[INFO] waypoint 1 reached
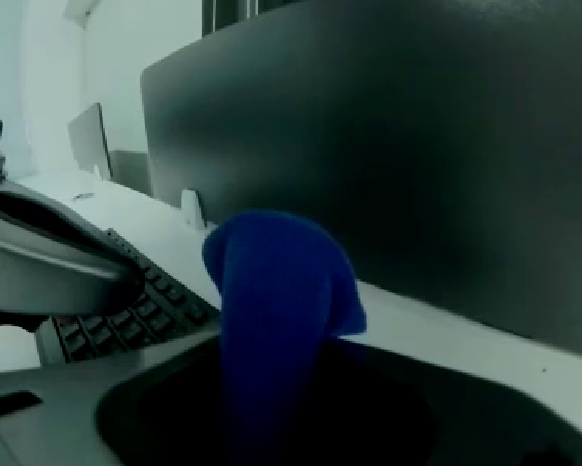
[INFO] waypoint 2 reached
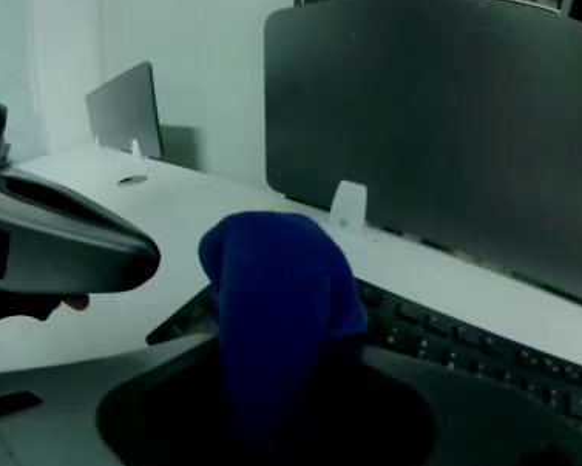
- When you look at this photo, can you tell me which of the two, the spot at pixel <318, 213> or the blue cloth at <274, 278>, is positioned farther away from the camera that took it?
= spot at pixel <318, 213>
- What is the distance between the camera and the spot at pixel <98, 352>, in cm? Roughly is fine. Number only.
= 13
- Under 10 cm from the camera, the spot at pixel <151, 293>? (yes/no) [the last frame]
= No.
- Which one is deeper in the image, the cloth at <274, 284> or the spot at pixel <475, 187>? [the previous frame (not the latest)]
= spot at pixel <475, 187>
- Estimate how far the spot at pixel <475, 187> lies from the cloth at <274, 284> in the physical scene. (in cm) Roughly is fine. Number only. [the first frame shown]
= 15
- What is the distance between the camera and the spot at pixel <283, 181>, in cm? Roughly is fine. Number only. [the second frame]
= 32
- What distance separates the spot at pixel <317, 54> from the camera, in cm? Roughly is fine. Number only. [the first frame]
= 16
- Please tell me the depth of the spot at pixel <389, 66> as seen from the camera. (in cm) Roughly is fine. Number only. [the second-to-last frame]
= 13
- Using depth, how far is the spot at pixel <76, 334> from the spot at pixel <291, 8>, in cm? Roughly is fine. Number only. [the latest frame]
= 39
